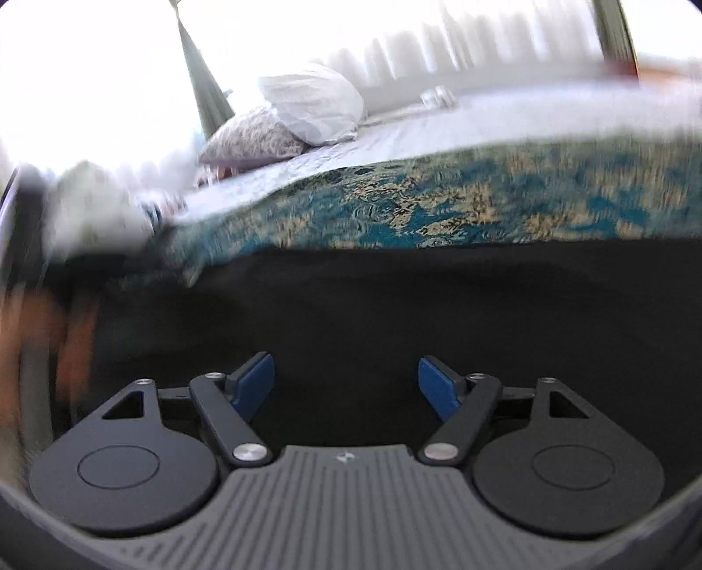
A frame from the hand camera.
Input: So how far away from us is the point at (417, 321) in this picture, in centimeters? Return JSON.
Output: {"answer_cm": 20.2}
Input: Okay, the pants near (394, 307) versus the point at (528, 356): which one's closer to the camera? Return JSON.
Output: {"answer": "point at (528, 356)"}
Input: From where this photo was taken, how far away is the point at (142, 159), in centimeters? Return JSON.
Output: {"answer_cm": 131.2}
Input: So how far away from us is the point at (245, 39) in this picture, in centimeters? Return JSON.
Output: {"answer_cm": 139.8}
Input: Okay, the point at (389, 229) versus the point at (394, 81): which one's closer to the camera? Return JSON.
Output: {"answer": "point at (389, 229)"}
